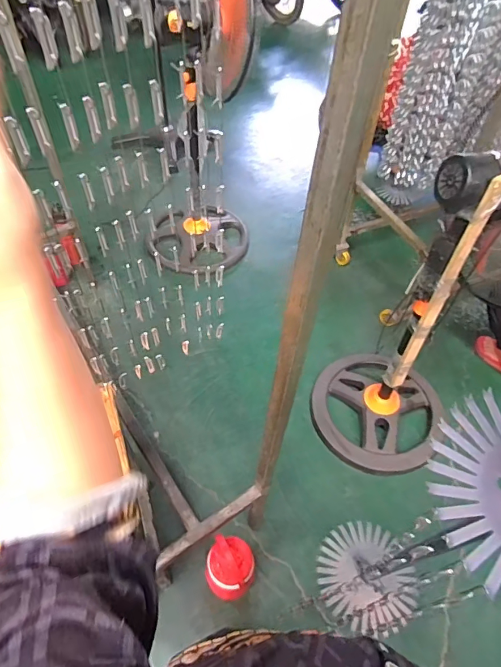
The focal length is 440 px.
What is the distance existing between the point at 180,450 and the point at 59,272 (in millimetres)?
1230

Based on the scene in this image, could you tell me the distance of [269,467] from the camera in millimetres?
949

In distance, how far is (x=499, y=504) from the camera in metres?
0.395

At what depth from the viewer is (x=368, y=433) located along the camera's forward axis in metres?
1.572

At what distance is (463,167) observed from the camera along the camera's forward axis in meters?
0.888

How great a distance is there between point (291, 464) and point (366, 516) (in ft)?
0.962

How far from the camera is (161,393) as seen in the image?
5.419ft

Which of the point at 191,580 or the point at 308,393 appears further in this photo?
the point at 308,393

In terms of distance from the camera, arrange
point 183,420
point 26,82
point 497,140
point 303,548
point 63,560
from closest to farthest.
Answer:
1. point 63,560
2. point 26,82
3. point 303,548
4. point 183,420
5. point 497,140

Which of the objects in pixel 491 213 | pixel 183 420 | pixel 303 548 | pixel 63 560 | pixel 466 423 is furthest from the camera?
pixel 183 420

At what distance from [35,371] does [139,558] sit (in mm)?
152

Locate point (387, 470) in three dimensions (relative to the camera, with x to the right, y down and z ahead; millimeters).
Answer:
(466, 466, 1495)

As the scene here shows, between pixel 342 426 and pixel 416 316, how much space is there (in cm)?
54.9

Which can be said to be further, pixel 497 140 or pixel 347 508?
pixel 497 140

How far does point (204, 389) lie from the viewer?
166.9 centimetres

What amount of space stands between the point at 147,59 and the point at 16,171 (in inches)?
7.49

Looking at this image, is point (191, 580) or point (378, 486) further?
point (378, 486)

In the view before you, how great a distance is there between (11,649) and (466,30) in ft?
6.214

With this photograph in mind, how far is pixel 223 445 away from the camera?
5.141 ft

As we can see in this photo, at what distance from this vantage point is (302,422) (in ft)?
5.250

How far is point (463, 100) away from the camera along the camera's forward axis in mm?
1658

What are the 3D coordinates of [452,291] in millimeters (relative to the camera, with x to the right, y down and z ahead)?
(515, -108, 1122)

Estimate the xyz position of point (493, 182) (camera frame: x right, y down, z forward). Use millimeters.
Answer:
(487, -303, 881)
